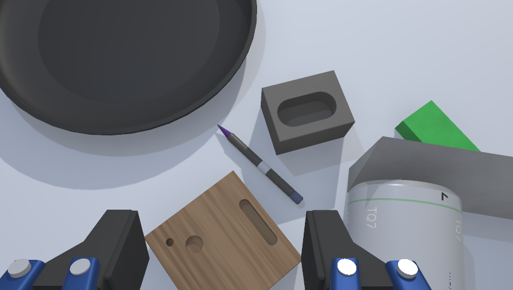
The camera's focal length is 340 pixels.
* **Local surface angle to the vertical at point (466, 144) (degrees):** 90
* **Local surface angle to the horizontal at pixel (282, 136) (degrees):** 1
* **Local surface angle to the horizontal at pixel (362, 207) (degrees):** 62
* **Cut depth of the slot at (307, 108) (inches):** 0.7
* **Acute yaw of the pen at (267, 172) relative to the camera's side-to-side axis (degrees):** 44
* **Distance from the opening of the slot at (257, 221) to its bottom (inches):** 0.2
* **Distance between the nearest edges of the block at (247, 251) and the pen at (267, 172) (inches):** 0.7
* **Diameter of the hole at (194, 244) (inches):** 0.5
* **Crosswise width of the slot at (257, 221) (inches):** 0.3
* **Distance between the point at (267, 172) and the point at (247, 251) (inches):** 2.6
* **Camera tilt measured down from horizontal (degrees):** 71
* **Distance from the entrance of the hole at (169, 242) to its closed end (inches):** 0.3
